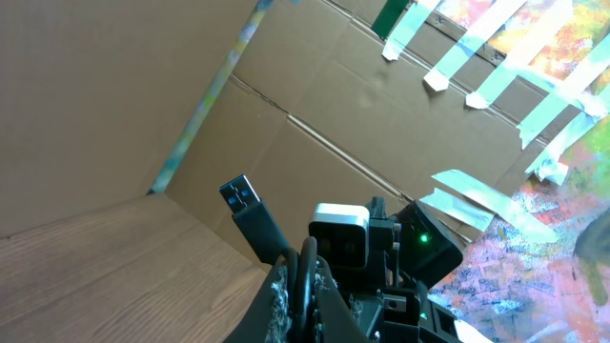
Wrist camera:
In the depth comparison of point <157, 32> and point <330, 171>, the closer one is point <157, 32>.
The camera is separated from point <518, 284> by 31.9 inches.
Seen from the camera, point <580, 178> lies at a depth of 29.2 inches.
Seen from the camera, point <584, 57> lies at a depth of 27.7 inches.
